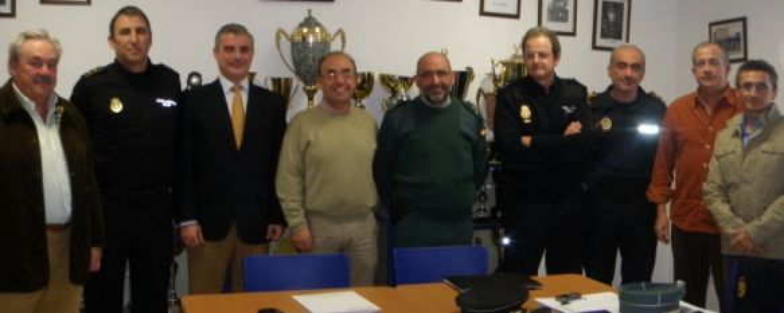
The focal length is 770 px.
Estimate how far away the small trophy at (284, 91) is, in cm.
416.8
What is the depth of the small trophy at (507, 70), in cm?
460.9
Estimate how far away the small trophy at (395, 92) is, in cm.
437.5
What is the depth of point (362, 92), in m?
4.277
